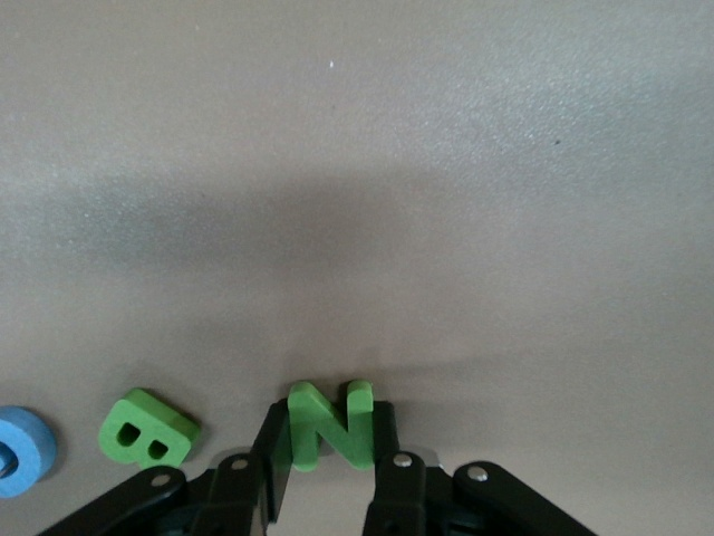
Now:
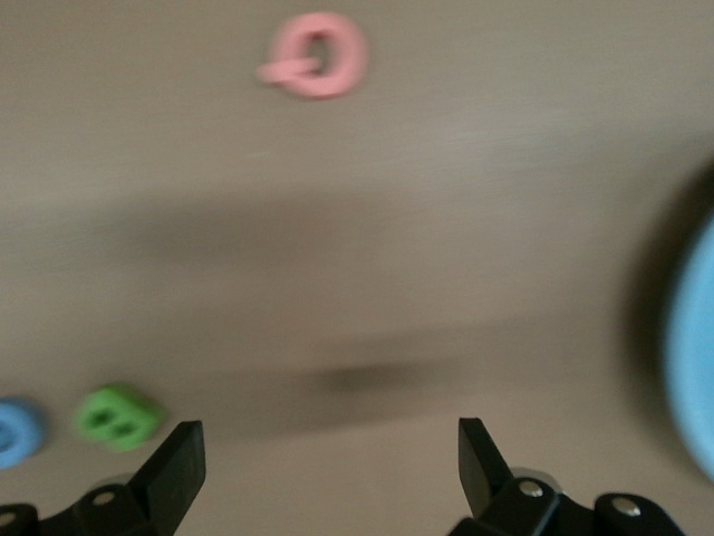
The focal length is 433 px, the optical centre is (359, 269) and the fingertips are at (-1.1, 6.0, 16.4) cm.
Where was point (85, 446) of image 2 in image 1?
[113, 467]
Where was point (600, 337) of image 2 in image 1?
out of view
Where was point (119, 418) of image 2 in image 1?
[152, 434]
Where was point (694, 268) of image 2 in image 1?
out of view
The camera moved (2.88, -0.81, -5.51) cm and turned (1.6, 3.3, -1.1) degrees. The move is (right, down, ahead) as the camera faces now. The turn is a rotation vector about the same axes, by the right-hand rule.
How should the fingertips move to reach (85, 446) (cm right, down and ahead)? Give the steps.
Match in image 1: (113, 467)
Lens distortion: small
Corrected for the turn = (113, 467) rotated by (-1.6, -3.3, 1.1) degrees = (71, 484)
Shift in y = 484 - 446 = 38 px
Pixels from centre = 484 - 269 = 215 px
Depth = (focal length * move down - pixels from centre * move ahead) / shift = (433 * (-0.81) - 215 * (-5.51)) / 38 = (-350.73 - (-1184.65)) / 38 = 833.92 / 38 = 21.9 cm
Right of the camera: about -14.1 cm
Down from the camera: about 9.0 cm
Offset = (right, down, depth) - fingertips = (-14.1, 9.0, 21.9) - (-1.1, 6.0, 16.4) = (-13.0, 3.0, 5.5) cm
Would closing now pinch that exact spot? no
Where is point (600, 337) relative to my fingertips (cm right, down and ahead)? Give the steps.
Match in image 1: out of view, so can't triangulate
Estimated depth: about 20.8 cm
Right of the camera = (x - centre x) * depth / focal length = (600 - 359) * 20.8 / 433 = 11.6 cm
Down from the camera = (y - centre y) * depth / focal length = (337 - 269) * 20.8 / 433 = 3.3 cm
Offset = (right, down, depth) - fingertips = (11.6, 3.3, 20.8) - (-1.1, 6.0, 16.4) = (12.7, -2.7, 4.4) cm
Would closing now pinch that exact spot? no
